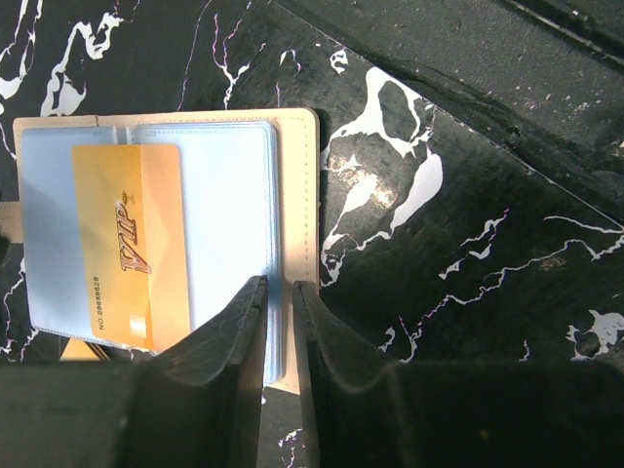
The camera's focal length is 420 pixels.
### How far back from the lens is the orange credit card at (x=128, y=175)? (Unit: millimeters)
164

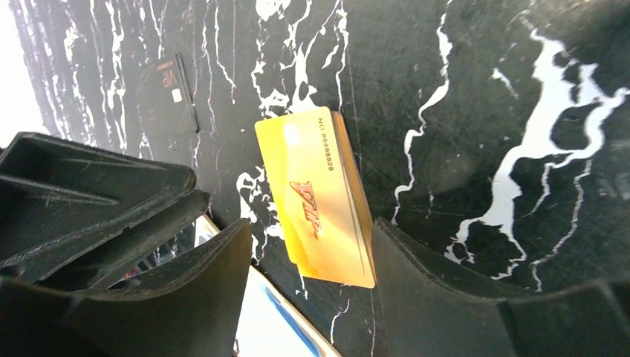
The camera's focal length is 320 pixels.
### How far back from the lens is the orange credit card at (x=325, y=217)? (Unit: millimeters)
162

